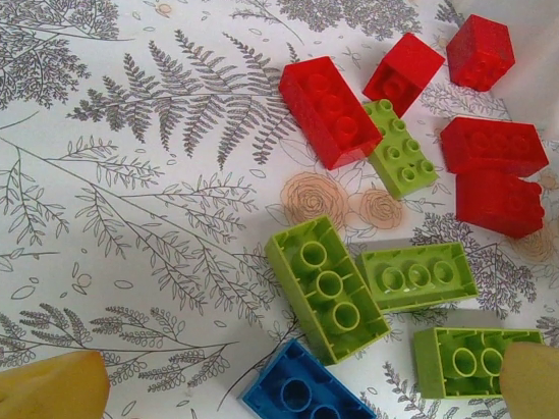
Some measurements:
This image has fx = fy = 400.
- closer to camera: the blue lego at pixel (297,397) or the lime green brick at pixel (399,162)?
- The blue lego.
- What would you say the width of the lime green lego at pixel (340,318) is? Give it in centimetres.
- 3.5 centimetres.
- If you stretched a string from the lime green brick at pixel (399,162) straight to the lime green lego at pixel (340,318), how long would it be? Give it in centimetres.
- 10.6 centimetres.
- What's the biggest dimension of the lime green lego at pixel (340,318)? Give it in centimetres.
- 6.4 centimetres.
